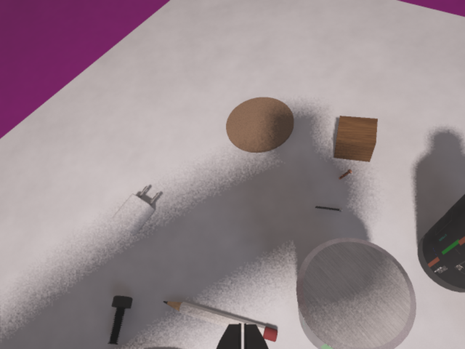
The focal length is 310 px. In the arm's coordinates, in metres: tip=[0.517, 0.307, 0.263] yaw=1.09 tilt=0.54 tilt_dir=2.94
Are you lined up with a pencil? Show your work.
Pencil: pixel (219, 318)
Where the gripper would land: (278, 347)
Error right in the picture ~ -0.052 m
Error up in the picture ~ 0.024 m
Picture right, in the arm's axes = (cos(yaw), sin(yaw)) = (cos(1.09), sin(1.09)) = (0.462, 0.887)
Picture up, in the arm's axes = (-sin(yaw), cos(yaw)) = (-0.887, 0.462)
Move = error right * picture right + error up * picture up = -0.052 * (0.462, 0.887) + 0.024 * (-0.887, 0.462) = (-0.045, -0.035) m
New position = tip + move = (0.517, 0.307) + (-0.045, -0.035) = (0.472, 0.272) m
Distance to move = sqrt((-0.045)**2 + (-0.035)**2) = 0.057 m
Lined up (within 0.02 m)? 0.057 >= 0.02, so no
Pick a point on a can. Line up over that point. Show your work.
Can: pixel (354, 297)
Where the gripper would land: (278, 347)
Error right in the picture ~ 0.053 m
Error up in the picture ~ 0.023 m
Picture right, in the arm's axes = (cos(yaw), sin(yaw)) = (cos(1.09), sin(1.09)) = (0.462, 0.887)
Picture up, in the arm's axes = (-sin(yaw), cos(yaw)) = (-0.887, 0.462)
Move = error right * picture right + error up * picture up = 0.053 * (0.462, 0.887) + 0.023 * (-0.887, 0.462) = (0.004, 0.058) m
New position = tip + move = (0.517, 0.307) + (0.004, 0.058) = (0.521, 0.365) m
Distance to move = sqrt(0.004**2 + 0.058**2) = 0.058 m
Lined up already (within 0.02 m)? 0.058 >= 0.02, so no
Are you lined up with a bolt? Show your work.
Bolt: pixel (328, 208)
Where the gripper would land: (278, 347)
Error right in the picture ~ 0.060 m
Error up in the picture ~ 0.129 m
Picture right, in the arm's axes = (cos(yaw), sin(yaw)) = (cos(1.09), sin(1.09)) = (0.462, 0.887)
Picture up, in the arm's axes = (-sin(yaw), cos(yaw)) = (-0.887, 0.462)
Move = error right * picture right + error up * picture up = 0.060 * (0.462, 0.887) + 0.129 * (-0.887, 0.462) = (-0.087, 0.113) m
New position = tip + move = (0.517, 0.307) + (-0.087, 0.113) = (0.430, 0.420) m
Distance to move = sqrt((-0.087)**2 + 0.113**2) = 0.143 m
Lined up (within 0.02 m)? 0.143 >= 0.02, so no
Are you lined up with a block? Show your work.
Block: pixel (356, 138)
Where the gripper would land: (278, 347)
Error right in the picture ~ 0.096 m
Error up in the picture ~ 0.192 m
Picture right, in the arm's axes = (cos(yaw), sin(yaw)) = (cos(1.09), sin(1.09)) = (0.462, 0.887)
Picture up, in the arm's axes = (-sin(yaw), cos(yaw)) = (-0.887, 0.462)
Move = error right * picture right + error up * picture up = 0.096 * (0.462, 0.887) + 0.192 * (-0.887, 0.462) = (-0.126, 0.174) m
New position = tip + move = (0.517, 0.307) + (-0.126, 0.174) = (0.391, 0.481) m
Distance to move = sqrt((-0.126)**2 + 0.174**2) = 0.215 m
Lined up (within 0.02 m)? 0.215 >= 0.02, so no
